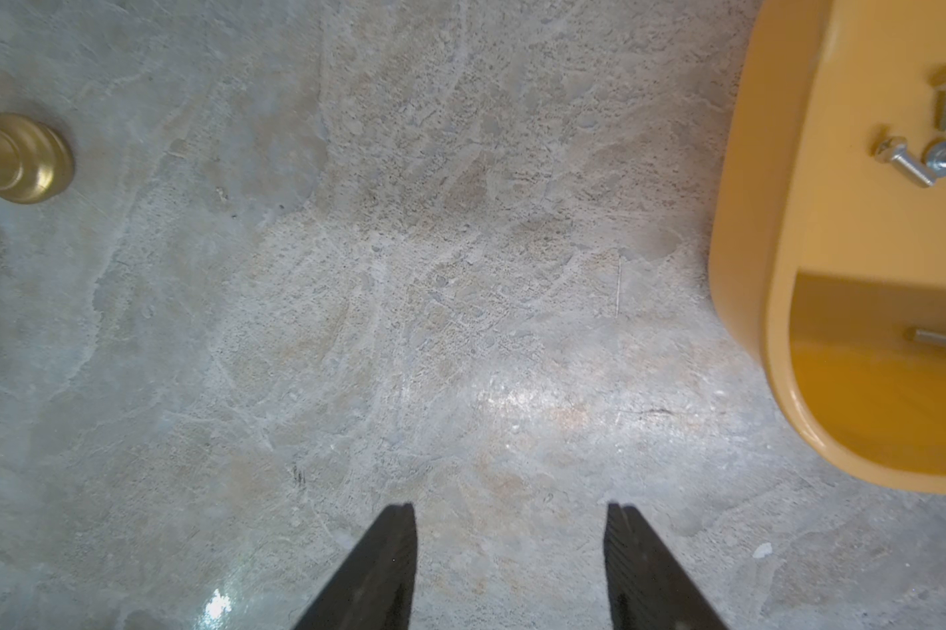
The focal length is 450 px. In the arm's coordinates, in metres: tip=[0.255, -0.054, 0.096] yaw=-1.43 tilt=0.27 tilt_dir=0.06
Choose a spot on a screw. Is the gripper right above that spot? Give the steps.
Screw: at (891, 153)
Spot straight below the gripper: (508, 356)
Gap right in the image ≈ 0.135 m
Gap up in the image ≈ 0.074 m
Image right, in the arm's axes = (cos(yaw), sin(yaw)) = (cos(-1.43), sin(-1.43)) = (0.140, -0.990)
Image up, in the arm's axes = (-sin(yaw), cos(yaw)) = (0.990, 0.140)
Move = gap right × image right + gap up × image up = 0.135 × (0.140, -0.990) + 0.074 × (0.990, 0.140) = (0.092, -0.123) m
New position = tip + move = (0.255, -0.054) + (0.092, -0.123) = (0.347, -0.177) m
Length of the move = √(0.092² + (-0.123)²) = 0.154 m
Lined up (within 0.02 m)? 0.154 ≥ 0.02, so no
